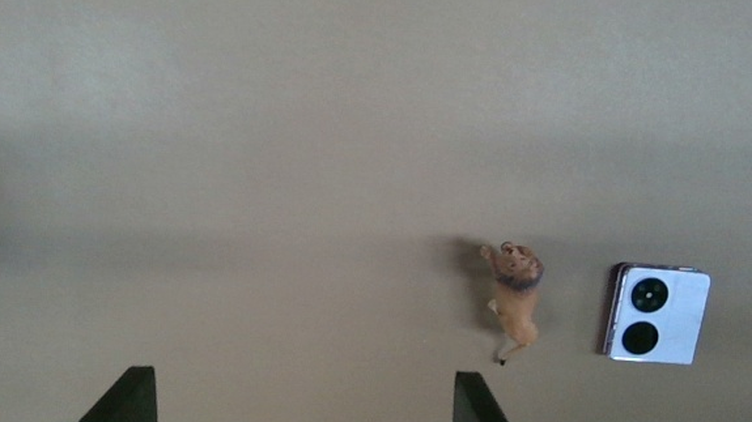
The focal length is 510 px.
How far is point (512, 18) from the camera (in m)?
0.40
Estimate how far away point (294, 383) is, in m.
0.47
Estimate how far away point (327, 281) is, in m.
0.45
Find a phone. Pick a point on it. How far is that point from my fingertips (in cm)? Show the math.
Where the fingertips would meet: pixel (305, 400), depth ≈ 16.4 cm
Phone: pixel (657, 311), depth ≈ 43.1 cm
Ahead = object depth - fingertip depth = 43.1 - 16.4 = 26.7 cm
Right of the fingertips ≈ 28.4 cm
Down from the fingertips ≈ 2.5 cm
Total distance = √(ahead² + right² + down²) = √(26.7² + 28.4² + 2.5²) = 39.1 cm
